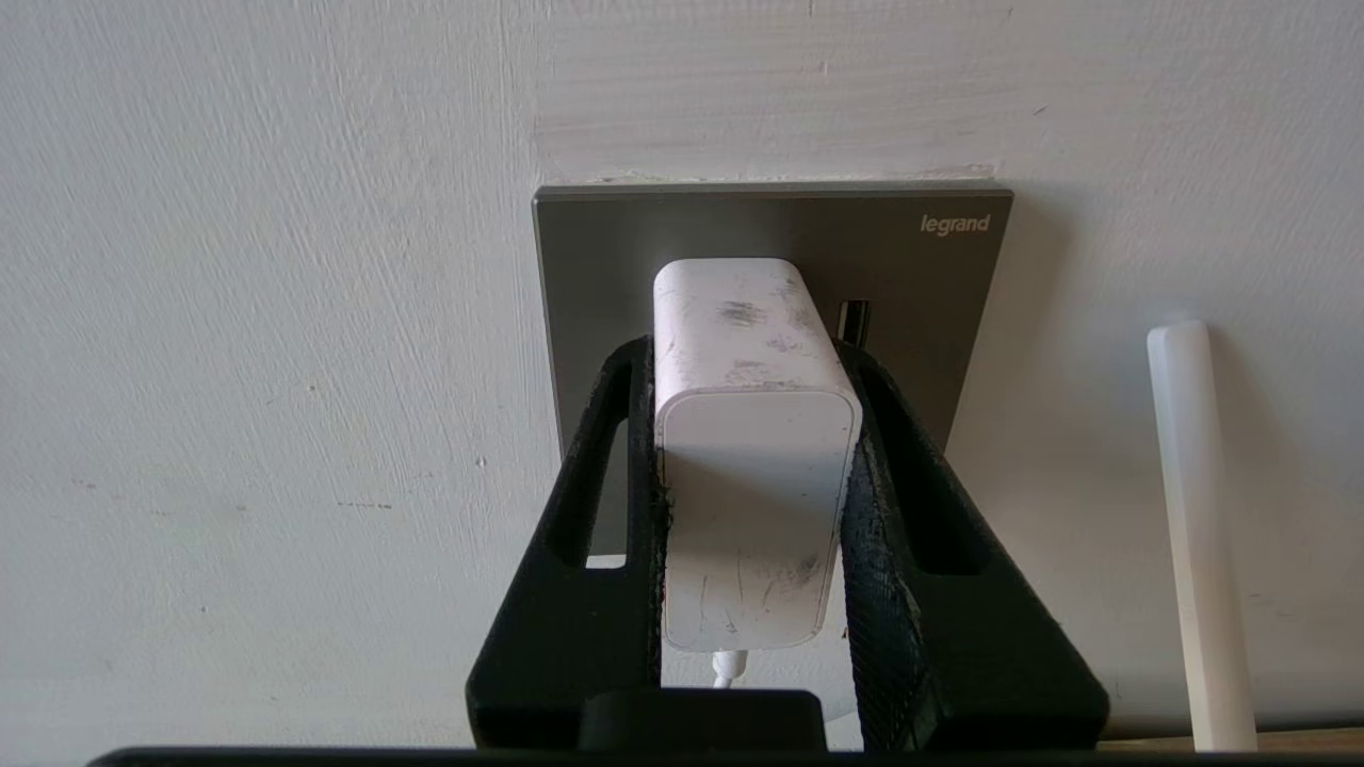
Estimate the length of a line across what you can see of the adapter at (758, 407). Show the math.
Physical size ≈ 7.0 cm
Endpoints: (757, 259), (760, 649)
Size in pixels = sqrt((760 - 757)^2 + (649 - 259)^2) = 390 px
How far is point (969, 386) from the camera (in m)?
0.154
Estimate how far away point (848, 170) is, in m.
0.127
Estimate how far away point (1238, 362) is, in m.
0.152
